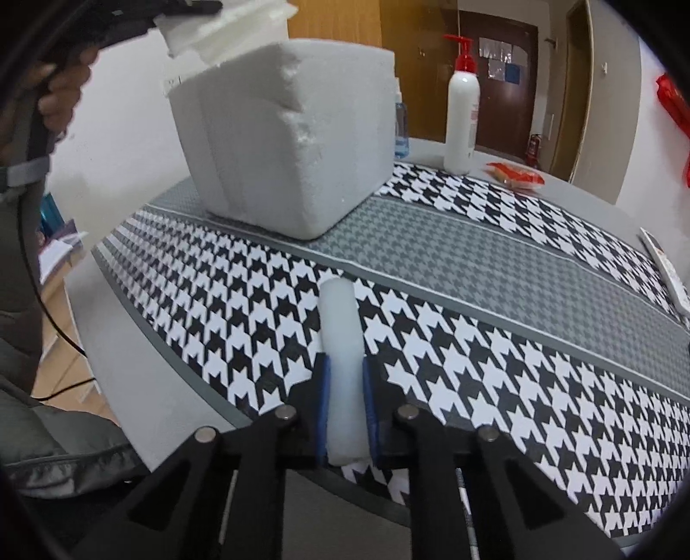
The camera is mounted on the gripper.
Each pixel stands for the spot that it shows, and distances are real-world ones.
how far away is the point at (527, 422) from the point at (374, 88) 282 millimeters
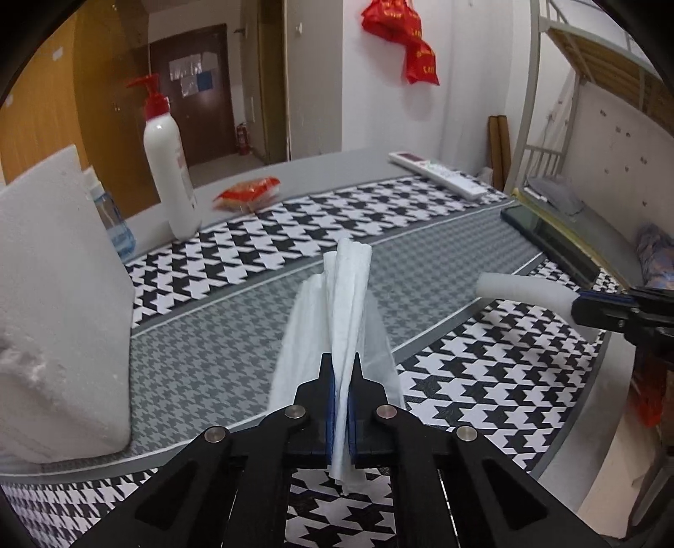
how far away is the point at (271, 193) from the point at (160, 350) 225 millimeters
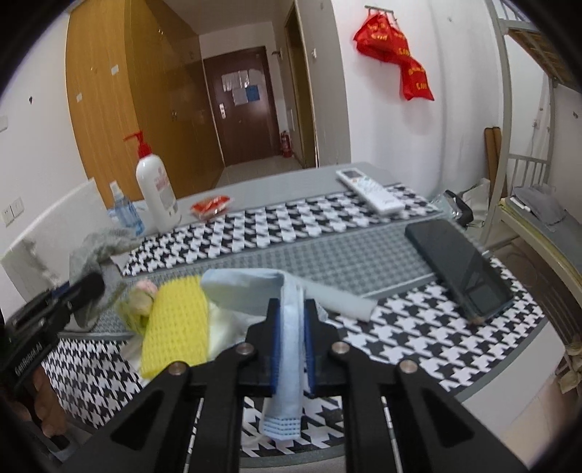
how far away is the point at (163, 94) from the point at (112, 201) 990 millimeters
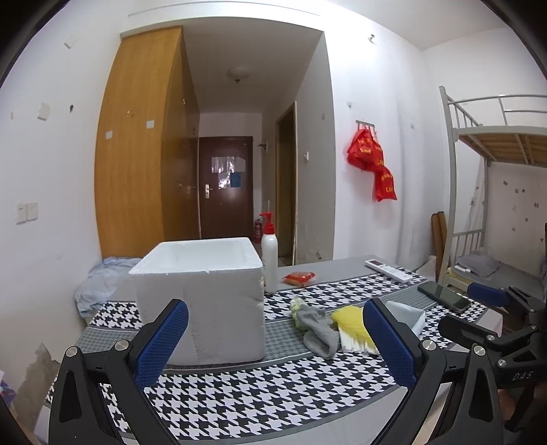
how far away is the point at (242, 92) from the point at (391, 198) 2665 millimeters
